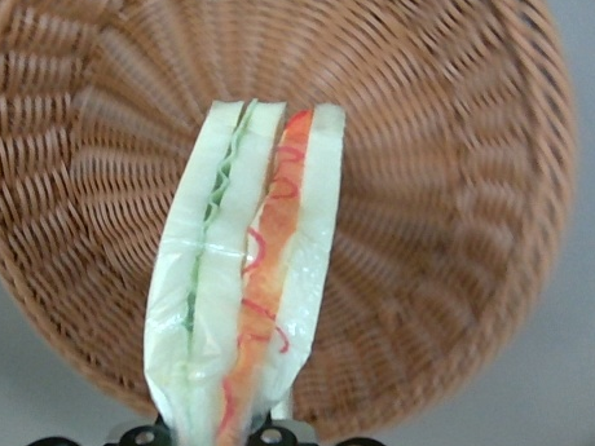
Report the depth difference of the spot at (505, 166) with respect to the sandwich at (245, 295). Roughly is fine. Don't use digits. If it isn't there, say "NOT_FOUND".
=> ten centimetres
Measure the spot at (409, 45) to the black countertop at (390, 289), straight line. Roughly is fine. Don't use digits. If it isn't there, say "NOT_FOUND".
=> NOT_FOUND
